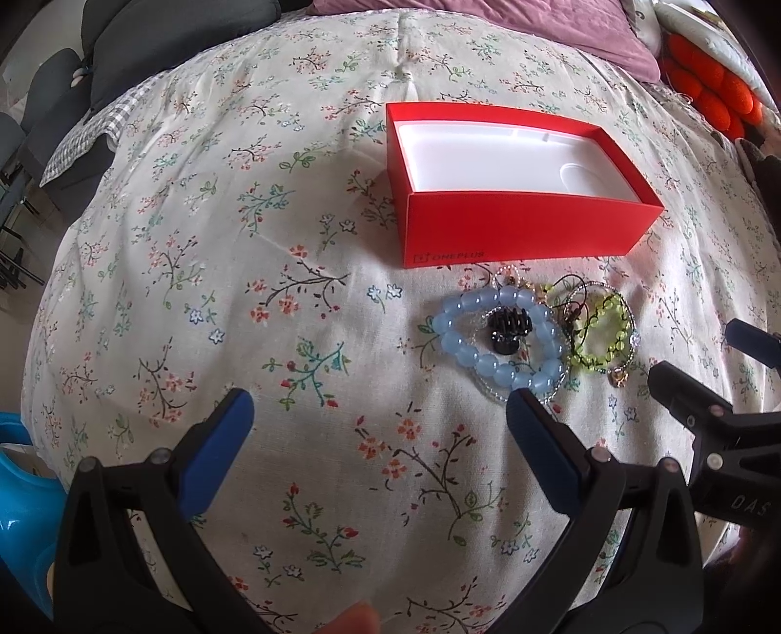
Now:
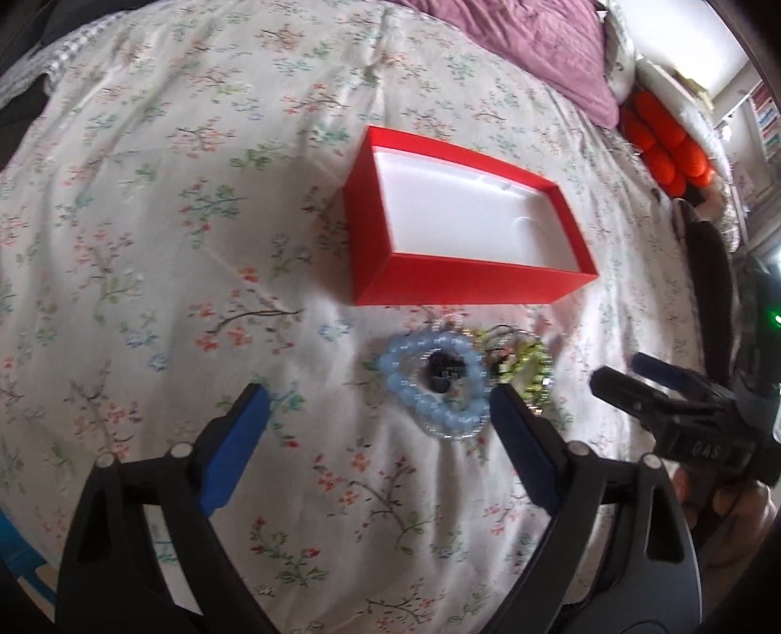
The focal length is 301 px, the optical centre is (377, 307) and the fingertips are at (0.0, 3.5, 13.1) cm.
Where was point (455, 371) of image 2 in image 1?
[520, 329]
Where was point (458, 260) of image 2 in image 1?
[488, 195]
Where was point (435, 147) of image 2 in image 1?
[458, 109]
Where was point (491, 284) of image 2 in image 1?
[541, 226]
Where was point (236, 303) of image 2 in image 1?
[287, 276]
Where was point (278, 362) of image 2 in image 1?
[324, 325]
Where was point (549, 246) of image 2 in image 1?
[605, 188]
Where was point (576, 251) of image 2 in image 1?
[635, 188]
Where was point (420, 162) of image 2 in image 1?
[447, 127]
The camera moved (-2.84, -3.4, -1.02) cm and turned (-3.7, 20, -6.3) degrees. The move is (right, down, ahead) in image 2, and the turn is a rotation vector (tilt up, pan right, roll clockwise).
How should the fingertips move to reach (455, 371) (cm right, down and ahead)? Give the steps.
Match in image 1: (520, 329)
Lens distortion: small
With the camera's turn undone = (520, 329) rotated by (3.7, -20, 6.3) degrees = (404, 317)
Disparity in y = 317 − 371 = -54 px
Pixels from centre = 317 − 307 = 10 px
Depth = (focal length × move down − pixels from centre × move ahead) / disparity = (301 × (-3.4) − 10 × (-1.02)) / (-54) = (-1023.4 − (-10.2)) / (-54) = -1013.2 / (-54) = 18.8 cm
Right of the camera ≈ 5.0 cm
Down from the camera ≈ 4.2 cm
From the fingertips = (right, down, depth) − fingertips = (5.0, 4.2, 18.8) − (0.0, 3.5, 13.1) = (5.0, 0.7, 5.7) cm
Is that point where the fingertips would close? no
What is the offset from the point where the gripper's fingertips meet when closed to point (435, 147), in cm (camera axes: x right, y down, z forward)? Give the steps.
Match in image 1: (458, 109)
Lens distortion: too large to triangulate
Estimated depth ≈ 18.0 cm
Right of the camera ≈ 3.9 cm
Down from the camera ≈ -10.8 cm
From the fingertips = (right, down, depth) − fingertips = (3.9, -10.8, 18.0) − (0.0, 3.5, 13.1) = (3.9, -14.3, 4.9) cm
Is that point where the fingertips would close? no
